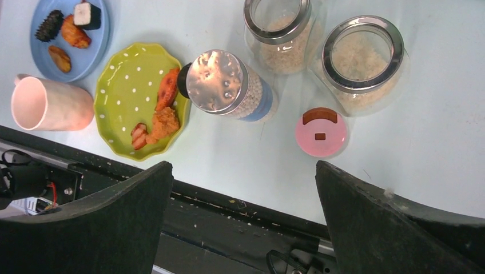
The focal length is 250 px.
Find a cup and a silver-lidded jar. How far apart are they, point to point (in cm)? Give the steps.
Cup: pixel (51, 105), depth ≈ 38.5 cm
Silver-lidded jar: pixel (229, 92), depth ≈ 21.4 cm
Difference across the image ≈ 29.4 cm
Depth difference = 38.5 - 21.4 = 17.1 cm
Total distance = sqrt(difference across the image^2 + depth difference^2) = sqrt(29.4^2 + 17.1^2) = 34.0 cm
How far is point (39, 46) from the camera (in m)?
0.50
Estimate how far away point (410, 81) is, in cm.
29.5
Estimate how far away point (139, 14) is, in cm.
43.3
